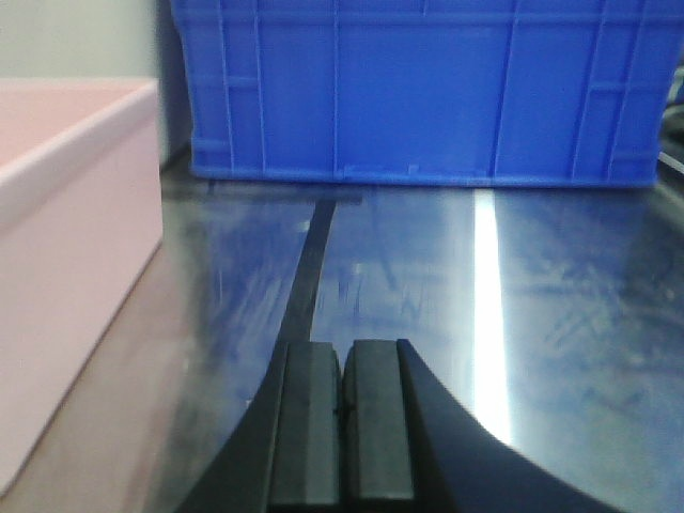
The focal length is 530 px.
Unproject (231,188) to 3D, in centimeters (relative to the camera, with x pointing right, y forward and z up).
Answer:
(-9.9, 48.0, 4.6)

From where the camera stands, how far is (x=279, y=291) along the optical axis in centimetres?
31.0

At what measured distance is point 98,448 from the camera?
0.650ft

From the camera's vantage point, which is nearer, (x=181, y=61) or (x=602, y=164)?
(x=602, y=164)

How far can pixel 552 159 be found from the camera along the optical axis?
47.4 cm

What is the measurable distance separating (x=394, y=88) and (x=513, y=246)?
0.170 meters

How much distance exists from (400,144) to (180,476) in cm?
34.7

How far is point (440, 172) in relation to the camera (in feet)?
1.581

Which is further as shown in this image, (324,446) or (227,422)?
(227,422)

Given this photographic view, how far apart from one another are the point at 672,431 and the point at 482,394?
0.076 meters

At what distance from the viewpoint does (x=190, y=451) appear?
19.9 centimetres

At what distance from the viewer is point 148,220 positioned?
34.3 centimetres

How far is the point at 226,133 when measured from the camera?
19.09 inches

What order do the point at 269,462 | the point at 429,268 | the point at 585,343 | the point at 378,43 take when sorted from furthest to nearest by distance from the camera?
1. the point at 378,43
2. the point at 429,268
3. the point at 585,343
4. the point at 269,462

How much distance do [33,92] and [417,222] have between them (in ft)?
0.925

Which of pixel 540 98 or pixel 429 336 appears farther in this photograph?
pixel 540 98

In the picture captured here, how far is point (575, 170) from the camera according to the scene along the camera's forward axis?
47.7cm

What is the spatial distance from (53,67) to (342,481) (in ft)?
1.532

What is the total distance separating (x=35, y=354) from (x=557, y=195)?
419 mm

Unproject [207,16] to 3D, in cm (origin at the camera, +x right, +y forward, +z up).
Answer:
(-11.0, 44.1, 18.5)

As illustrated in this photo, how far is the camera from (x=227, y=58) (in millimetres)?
455

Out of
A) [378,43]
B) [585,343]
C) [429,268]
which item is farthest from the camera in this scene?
[378,43]

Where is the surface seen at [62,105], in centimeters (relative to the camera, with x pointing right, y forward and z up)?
(-18.7, 35.8, 9.0)
